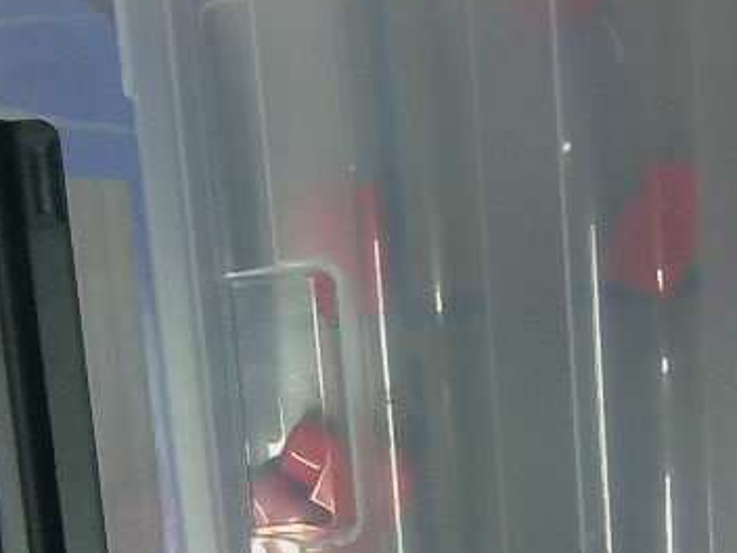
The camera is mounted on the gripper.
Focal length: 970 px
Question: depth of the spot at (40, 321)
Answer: 0.290 m

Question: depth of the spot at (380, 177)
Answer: 0.441 m

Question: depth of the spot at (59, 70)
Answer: 0.338 m

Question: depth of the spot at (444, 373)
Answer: 0.445 m

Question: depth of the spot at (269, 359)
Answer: 0.448 m

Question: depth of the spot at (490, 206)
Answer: 0.439 m

